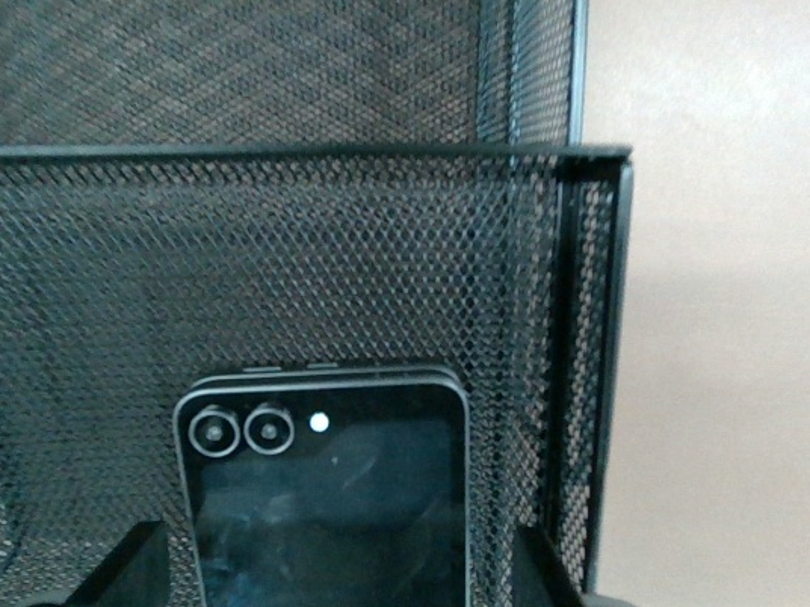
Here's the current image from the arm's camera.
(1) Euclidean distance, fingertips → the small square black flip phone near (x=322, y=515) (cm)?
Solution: Roughly 1.9 cm.
